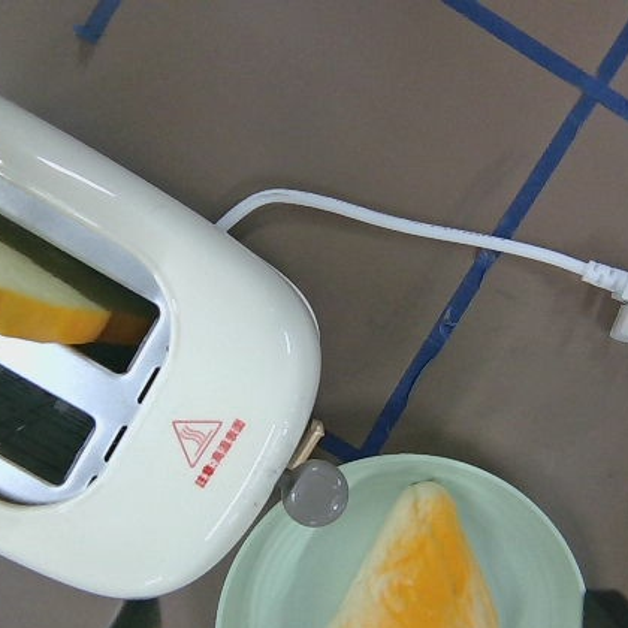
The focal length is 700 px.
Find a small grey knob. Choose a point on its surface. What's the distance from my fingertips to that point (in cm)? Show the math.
Where the fingertips would meet: at (366, 609), depth ~ 16.0 cm
Small grey knob: at (314, 486), depth ~ 24.6 cm
Forward = object depth - fingertip depth = 24.6 - 16.0 = 8.6 cm
Right of the fingertips ~ -1.2 cm
Down from the fingertips ~ -1.2 cm
Distance = sqrt(forward**2 + right**2 + down**2) = sqrt(8.6**2 + (-1.2)**2 + (-1.2)**2) = 8.8 cm
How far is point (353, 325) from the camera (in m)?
0.38
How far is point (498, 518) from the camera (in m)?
0.37
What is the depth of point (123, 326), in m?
0.24
